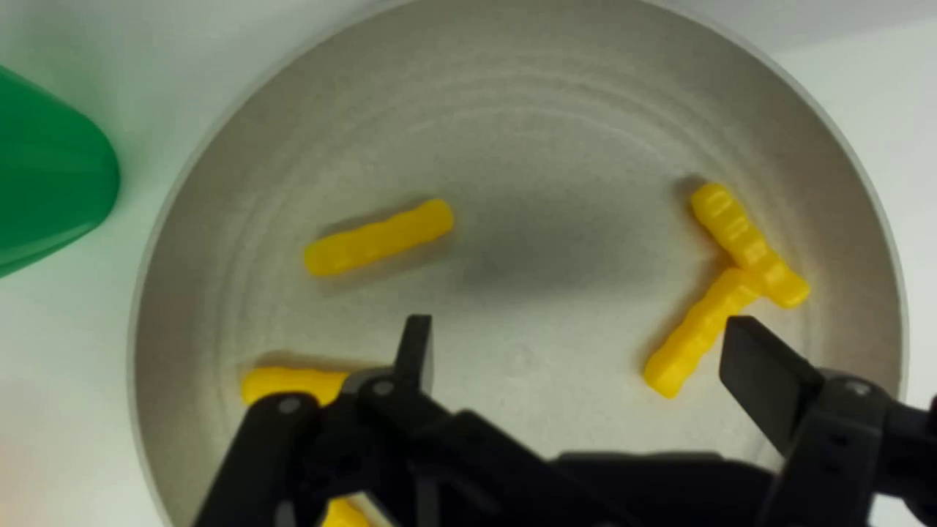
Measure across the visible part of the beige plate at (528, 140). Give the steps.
True span ≈ 22.9 cm
Edges: (141, 279), (880, 206)
Span in the image = √((880 − 141)² + (279 − 206)²) = 743 px
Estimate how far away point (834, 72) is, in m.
0.20
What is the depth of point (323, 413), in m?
0.11
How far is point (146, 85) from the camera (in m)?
0.19
